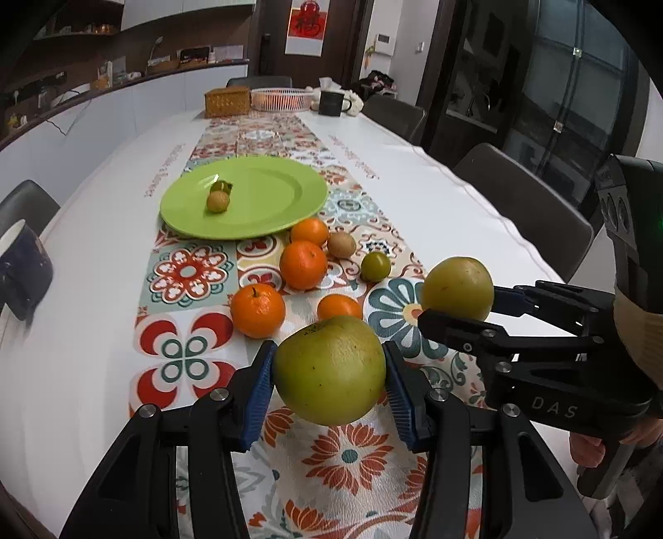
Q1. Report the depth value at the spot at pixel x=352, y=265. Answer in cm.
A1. Approximately 25.2 cm.

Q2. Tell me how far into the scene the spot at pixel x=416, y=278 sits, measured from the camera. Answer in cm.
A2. Approximately 25.3 cm.

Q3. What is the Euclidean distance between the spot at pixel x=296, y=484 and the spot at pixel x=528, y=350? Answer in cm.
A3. Approximately 14.6 cm.

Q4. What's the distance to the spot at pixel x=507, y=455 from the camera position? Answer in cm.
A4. Approximately 4.3 cm.

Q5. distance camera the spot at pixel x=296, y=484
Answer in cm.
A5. Approximately 11.7 cm.

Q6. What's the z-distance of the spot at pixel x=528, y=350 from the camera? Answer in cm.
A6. Approximately 8.5 cm.

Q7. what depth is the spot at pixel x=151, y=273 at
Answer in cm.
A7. Approximately 20.9 cm.

